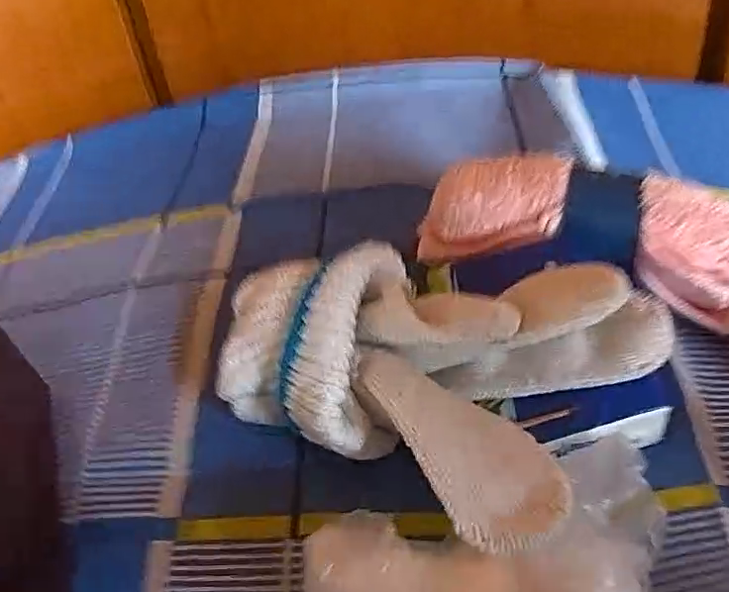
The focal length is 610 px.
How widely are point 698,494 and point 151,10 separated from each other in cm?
39.7

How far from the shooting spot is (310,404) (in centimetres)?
14.6

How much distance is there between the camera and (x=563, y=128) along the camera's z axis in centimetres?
28.3

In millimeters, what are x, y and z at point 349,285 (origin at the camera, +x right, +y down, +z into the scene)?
(-4, -3, 155)

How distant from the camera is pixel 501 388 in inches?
6.01

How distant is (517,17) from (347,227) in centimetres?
21.1

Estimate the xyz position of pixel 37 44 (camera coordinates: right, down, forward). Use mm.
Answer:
(-228, -189, 359)

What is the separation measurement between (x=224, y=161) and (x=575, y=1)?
0.238 meters

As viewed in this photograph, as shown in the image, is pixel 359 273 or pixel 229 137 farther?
pixel 229 137

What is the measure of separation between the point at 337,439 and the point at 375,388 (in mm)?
16

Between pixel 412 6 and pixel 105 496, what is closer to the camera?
pixel 105 496

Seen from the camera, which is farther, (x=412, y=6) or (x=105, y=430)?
(x=412, y=6)

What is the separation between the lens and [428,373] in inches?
5.78

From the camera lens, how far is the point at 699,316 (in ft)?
0.602

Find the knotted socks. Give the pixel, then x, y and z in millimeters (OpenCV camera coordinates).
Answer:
(421,355), at (14, 14, 146)

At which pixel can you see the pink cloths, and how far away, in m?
(500,202), 0.202 m

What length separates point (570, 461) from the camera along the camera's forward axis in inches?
5.62

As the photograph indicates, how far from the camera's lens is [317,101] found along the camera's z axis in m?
0.337

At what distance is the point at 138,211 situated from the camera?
0.290m
